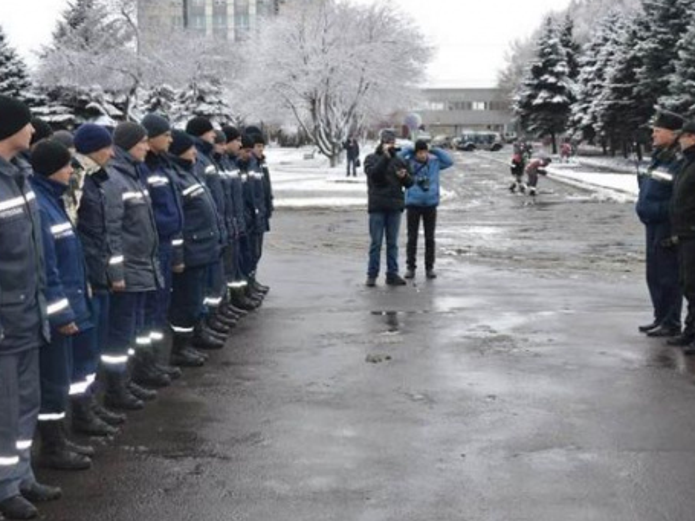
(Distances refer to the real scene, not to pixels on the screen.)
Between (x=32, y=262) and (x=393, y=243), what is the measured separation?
8.14 meters

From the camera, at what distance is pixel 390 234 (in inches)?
504

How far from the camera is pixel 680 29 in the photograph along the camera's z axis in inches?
1944

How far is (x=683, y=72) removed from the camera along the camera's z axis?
148 ft

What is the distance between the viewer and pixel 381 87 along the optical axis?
183ft

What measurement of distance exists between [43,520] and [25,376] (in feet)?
2.40

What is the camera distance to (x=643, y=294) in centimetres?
1222

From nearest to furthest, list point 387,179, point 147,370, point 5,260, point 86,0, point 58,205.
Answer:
1. point 5,260
2. point 58,205
3. point 147,370
4. point 387,179
5. point 86,0

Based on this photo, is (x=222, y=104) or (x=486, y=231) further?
(x=222, y=104)

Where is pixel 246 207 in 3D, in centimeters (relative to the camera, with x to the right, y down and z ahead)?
(-114, -60, 1135)

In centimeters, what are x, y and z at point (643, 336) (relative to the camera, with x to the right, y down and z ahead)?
(282, 73, 952)

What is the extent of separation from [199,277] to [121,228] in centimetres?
184

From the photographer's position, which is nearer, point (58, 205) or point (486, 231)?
point (58, 205)

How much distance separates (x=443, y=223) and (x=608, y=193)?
42.1 feet

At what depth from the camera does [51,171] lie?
5.78m

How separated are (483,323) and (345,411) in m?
3.60

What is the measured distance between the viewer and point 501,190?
36707mm

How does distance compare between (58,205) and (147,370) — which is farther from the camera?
(147,370)

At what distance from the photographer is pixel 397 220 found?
1288cm

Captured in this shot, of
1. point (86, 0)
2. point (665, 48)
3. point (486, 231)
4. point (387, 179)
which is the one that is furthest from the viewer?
point (86, 0)

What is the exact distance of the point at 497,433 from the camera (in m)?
6.46

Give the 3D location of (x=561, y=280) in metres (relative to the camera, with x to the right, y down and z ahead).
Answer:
(2.87, 0.27, 13.46)

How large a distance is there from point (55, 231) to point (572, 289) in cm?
827
